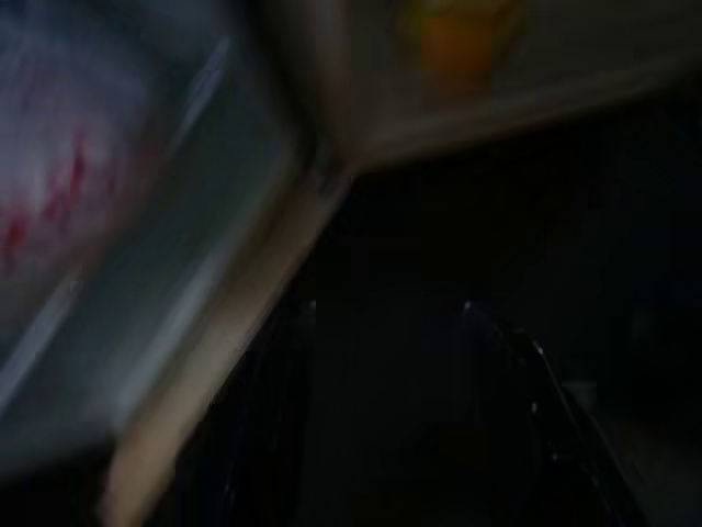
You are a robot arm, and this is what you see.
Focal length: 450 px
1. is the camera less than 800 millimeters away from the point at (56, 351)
yes
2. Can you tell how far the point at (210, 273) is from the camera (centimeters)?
59.5 centimeters
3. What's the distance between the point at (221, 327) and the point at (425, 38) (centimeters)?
49.0 centimeters
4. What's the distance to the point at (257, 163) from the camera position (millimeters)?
561 millimeters
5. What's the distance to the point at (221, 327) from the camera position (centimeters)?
65.4 centimeters
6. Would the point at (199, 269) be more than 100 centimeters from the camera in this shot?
no
